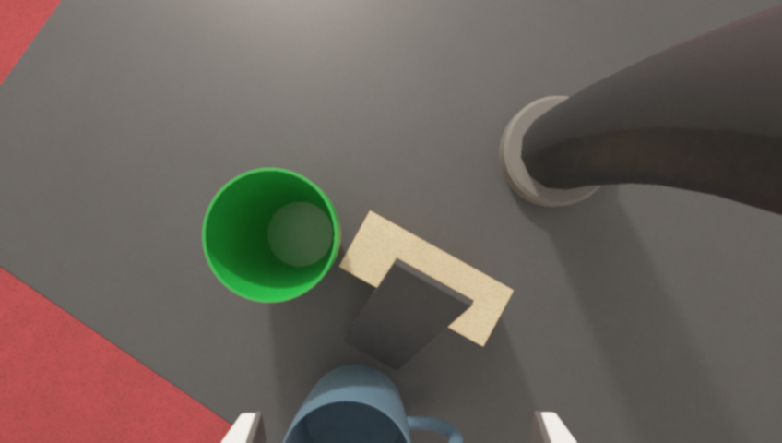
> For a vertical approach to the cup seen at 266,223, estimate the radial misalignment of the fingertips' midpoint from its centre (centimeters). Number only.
9.2
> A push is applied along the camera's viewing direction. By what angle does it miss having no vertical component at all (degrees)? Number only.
89
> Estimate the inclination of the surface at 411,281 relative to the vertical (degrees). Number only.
34
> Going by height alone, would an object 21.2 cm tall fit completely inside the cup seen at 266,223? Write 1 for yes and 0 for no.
0
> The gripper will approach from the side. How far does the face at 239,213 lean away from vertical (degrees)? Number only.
6
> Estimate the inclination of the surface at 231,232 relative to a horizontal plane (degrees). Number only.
85
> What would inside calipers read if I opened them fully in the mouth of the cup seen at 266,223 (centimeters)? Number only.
7.9
